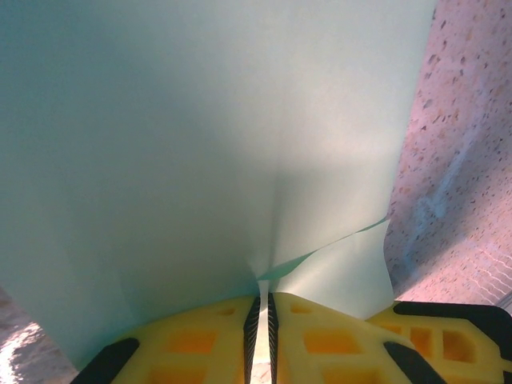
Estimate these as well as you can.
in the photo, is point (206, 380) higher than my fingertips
no
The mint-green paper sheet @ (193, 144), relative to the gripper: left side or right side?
left
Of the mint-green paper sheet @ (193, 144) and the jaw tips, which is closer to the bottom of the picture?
the jaw tips
